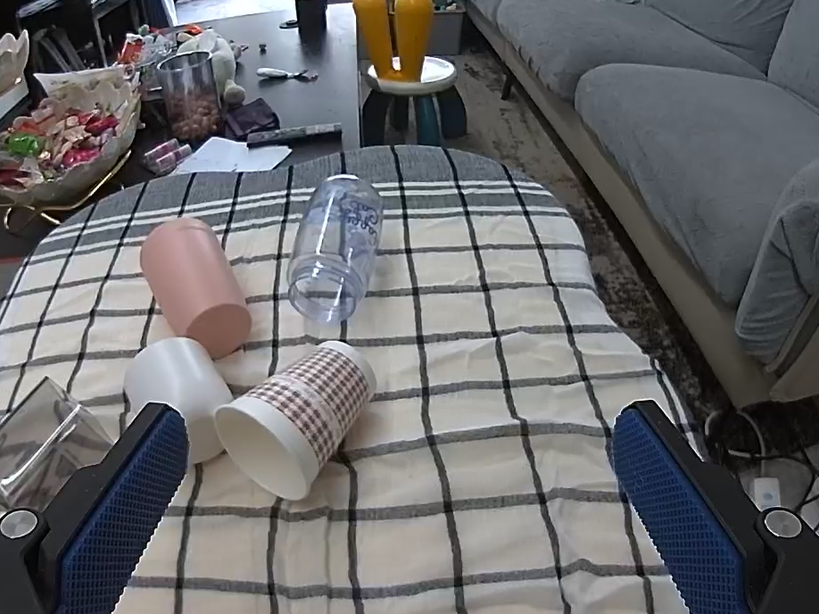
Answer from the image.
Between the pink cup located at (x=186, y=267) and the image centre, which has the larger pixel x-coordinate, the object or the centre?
the centre
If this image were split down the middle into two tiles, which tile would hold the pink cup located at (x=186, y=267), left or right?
left
